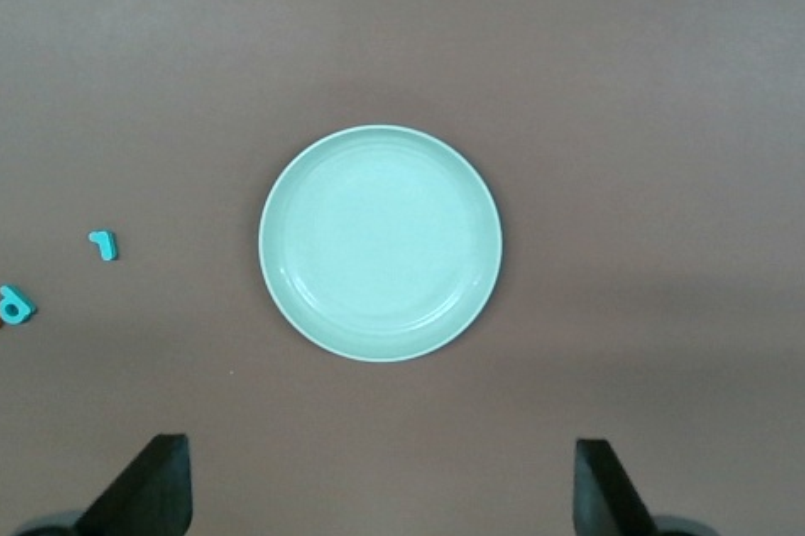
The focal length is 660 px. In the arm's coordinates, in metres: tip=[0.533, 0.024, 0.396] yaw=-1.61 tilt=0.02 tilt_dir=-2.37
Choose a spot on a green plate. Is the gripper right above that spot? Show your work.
Green plate: pixel (381, 242)
Spot straight below the gripper: (408, 226)
Error right in the image ≈ -0.024 m
Error up in the image ≈ -0.013 m
Image right, in the arm's axes = (cos(yaw), sin(yaw)) = (cos(-1.61), sin(-1.61)) = (-0.039, -0.999)
Image up, in the arm's axes = (-sin(yaw), cos(yaw)) = (0.999, -0.039)
Move = error right * image right + error up * image up = -0.024 * (-0.039, -0.999) + (-0.013) * (0.999, -0.039) = (-0.012, 0.024) m
Goal = tip + move = (0.533, 0.024) + (-0.012, 0.024) = (0.521, 0.048) m
Length of the move = sqrt((-0.012)^2 + 0.024^2) = 0.027 m
Lined up (within 0.02 m)? 0.027 >= 0.02, so no
